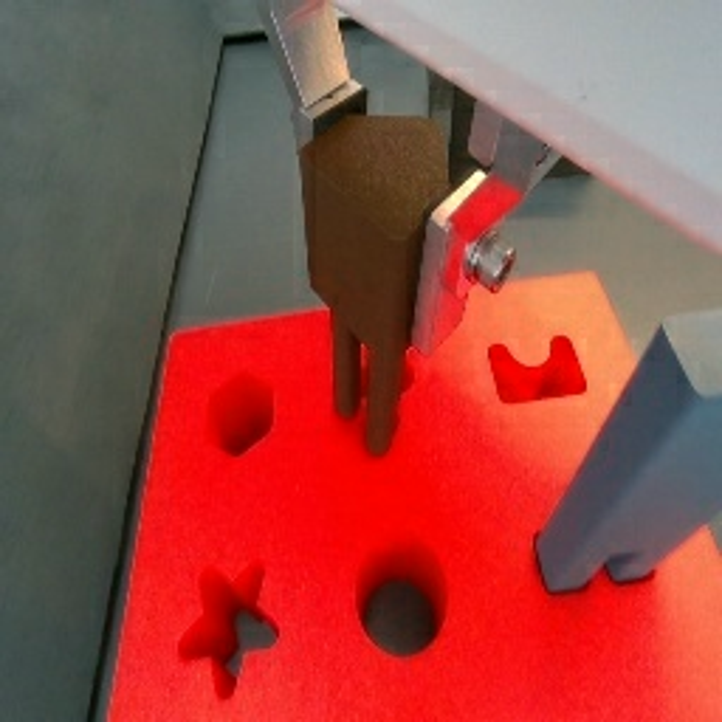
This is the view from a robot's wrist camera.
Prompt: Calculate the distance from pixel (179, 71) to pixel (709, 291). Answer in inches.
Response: 17.4

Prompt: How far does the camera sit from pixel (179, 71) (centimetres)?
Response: 40.2

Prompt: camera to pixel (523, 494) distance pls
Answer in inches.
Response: 7.2

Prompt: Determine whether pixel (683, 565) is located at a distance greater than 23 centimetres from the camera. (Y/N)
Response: N

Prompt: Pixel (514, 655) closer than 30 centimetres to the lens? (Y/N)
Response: Y

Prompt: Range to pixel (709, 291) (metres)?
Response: 0.287

